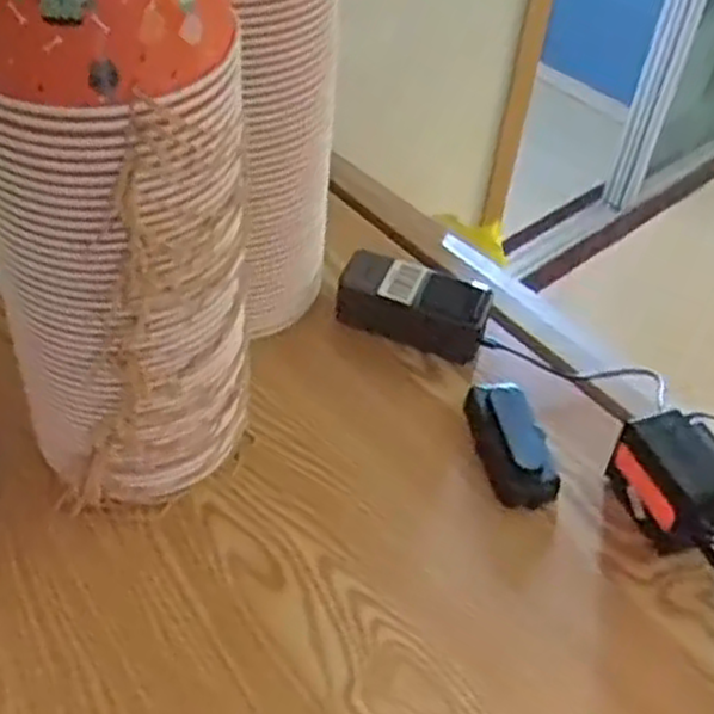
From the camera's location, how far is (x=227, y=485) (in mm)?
708

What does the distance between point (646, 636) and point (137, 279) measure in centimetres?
42.1

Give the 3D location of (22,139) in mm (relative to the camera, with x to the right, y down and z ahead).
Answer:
(-179, -116, 479)

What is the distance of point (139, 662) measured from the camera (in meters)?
0.610

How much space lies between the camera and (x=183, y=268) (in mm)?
540

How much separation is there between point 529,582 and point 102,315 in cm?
35.3

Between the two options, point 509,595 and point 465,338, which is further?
point 465,338

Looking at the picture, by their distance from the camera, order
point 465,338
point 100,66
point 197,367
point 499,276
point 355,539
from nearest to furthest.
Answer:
point 100,66 → point 197,367 → point 355,539 → point 465,338 → point 499,276

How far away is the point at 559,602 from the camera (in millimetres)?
668

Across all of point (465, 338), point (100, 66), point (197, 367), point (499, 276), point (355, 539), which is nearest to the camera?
point (100, 66)

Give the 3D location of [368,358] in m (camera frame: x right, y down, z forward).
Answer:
(0.010, 0.001, 0.815)

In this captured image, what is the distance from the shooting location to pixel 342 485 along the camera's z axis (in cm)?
71.7

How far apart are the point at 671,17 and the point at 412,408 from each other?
207.8cm

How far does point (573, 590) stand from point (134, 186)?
1.375 ft

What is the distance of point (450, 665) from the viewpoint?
0.631m

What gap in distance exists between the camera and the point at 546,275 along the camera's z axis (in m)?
2.010

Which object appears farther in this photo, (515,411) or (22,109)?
(515,411)

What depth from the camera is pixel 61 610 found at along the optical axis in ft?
2.047

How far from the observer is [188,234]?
527mm

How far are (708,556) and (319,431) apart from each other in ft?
0.969

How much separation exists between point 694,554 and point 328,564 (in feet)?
0.866

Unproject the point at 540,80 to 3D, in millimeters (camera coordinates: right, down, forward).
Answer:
(531, -800, 2644)

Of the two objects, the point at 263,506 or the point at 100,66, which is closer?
the point at 100,66
